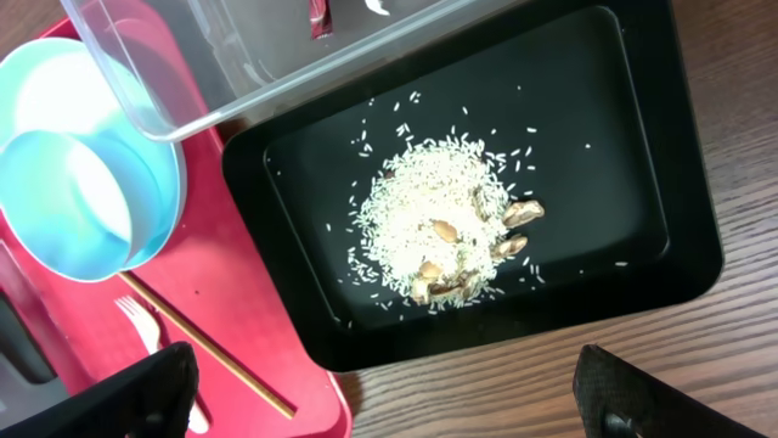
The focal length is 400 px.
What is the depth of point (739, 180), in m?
0.24
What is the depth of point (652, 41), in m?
0.21
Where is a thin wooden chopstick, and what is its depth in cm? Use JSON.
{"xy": [130, 280], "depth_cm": 35.4}
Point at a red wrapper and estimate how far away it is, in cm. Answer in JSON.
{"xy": [320, 32], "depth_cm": 25.5}
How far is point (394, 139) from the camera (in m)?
0.27
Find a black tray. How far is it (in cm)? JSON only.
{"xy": [587, 54], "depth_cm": 23.4}
